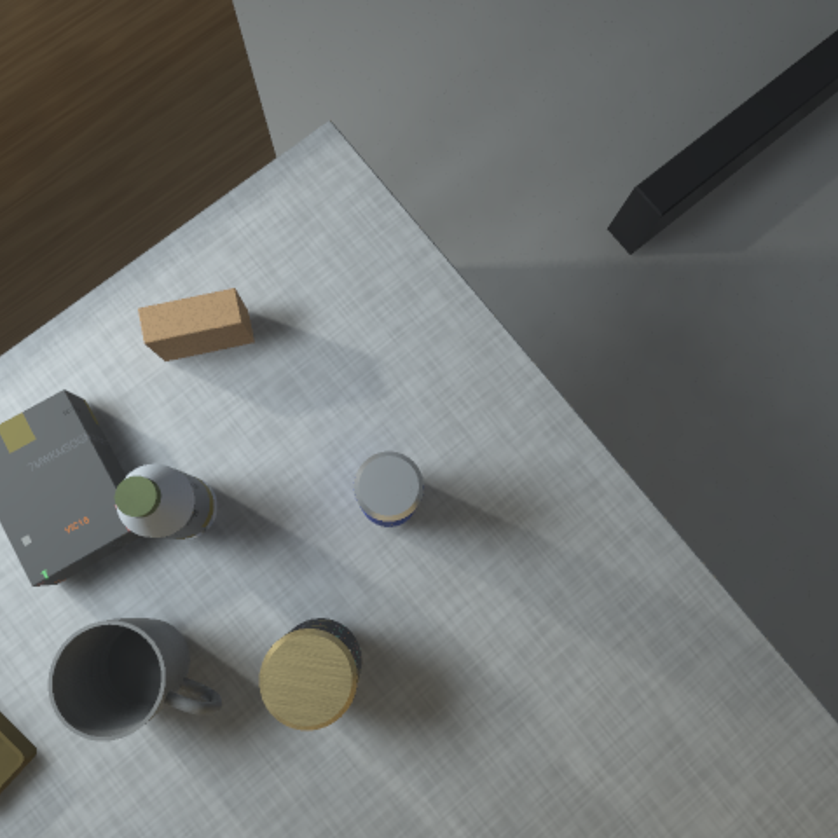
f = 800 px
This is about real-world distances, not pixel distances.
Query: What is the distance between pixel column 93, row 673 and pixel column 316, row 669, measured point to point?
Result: 21cm
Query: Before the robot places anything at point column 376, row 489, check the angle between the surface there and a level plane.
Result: 0°
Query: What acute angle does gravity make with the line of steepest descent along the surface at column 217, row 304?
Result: 90°
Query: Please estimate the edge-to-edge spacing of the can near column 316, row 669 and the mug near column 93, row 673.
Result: 4cm
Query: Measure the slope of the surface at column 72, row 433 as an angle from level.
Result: 0°
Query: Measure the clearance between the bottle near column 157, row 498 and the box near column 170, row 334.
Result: 11cm
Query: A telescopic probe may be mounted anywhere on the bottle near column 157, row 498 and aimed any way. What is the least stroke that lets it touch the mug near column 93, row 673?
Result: 7cm
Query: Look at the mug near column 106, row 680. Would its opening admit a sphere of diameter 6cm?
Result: yep
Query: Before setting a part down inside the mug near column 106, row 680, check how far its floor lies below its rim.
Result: 10cm
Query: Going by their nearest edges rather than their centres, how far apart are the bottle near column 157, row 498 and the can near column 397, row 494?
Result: 13cm
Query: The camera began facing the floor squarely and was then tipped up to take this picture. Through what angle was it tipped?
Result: 10°
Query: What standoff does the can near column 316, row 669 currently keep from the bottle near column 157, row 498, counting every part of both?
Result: 12cm
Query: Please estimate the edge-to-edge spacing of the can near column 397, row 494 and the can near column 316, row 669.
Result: 9cm
